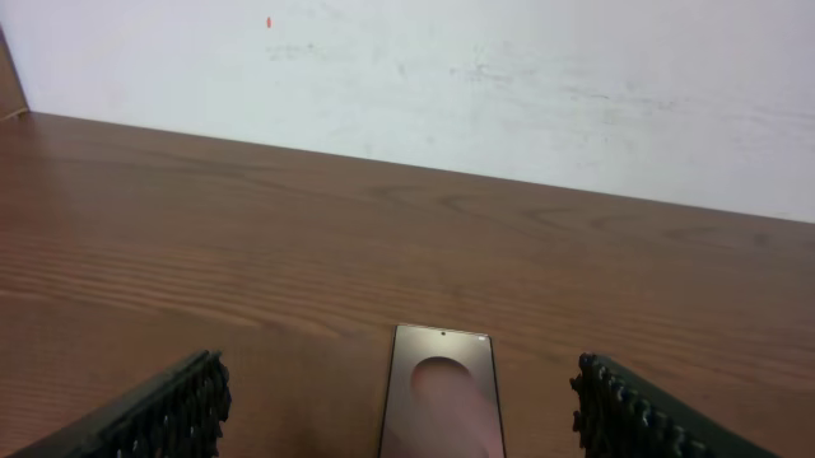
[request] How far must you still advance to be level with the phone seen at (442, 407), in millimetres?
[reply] To be level with the phone seen at (442, 407), the gripper must still advance 125 mm.
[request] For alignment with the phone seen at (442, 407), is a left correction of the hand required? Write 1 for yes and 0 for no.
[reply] 0
